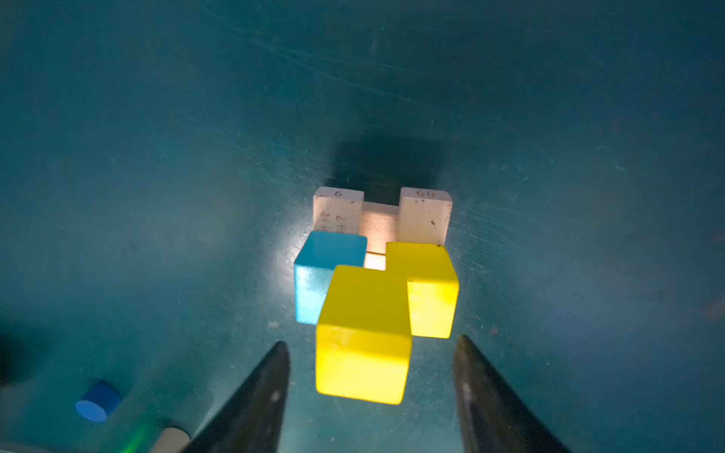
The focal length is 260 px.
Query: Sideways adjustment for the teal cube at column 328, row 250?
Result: left: 0.015 meters
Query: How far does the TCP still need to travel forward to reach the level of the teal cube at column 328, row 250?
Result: about 0.034 meters
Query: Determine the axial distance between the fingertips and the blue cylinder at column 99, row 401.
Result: about 0.078 meters
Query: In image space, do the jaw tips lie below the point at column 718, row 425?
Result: no
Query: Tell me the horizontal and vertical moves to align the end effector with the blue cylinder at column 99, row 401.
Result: left: 0.247 meters and down: 0.173 meters
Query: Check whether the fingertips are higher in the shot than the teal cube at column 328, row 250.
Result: no
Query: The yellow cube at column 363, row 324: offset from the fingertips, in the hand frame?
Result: right: 0.001 meters, up: 0.021 meters and back: 0.006 meters
